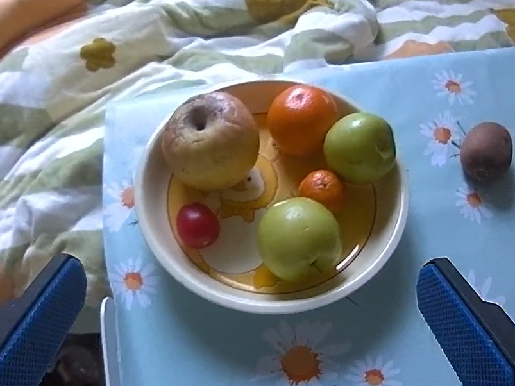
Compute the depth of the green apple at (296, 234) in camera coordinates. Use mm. ~232 millimeters
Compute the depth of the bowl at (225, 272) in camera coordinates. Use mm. ~265 millimeters
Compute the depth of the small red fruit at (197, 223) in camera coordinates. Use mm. ~265 millimeters
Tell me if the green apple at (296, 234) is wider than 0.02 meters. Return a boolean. true
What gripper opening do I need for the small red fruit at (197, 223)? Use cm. ~3.0 centimeters
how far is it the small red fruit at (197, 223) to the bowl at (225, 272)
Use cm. ~4.0 centimeters
